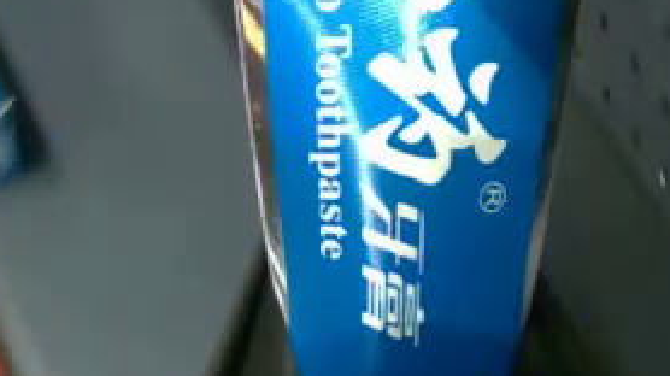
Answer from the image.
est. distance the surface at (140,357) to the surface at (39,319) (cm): 3.8
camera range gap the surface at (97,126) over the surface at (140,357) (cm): 4.4
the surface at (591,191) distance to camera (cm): 37.9
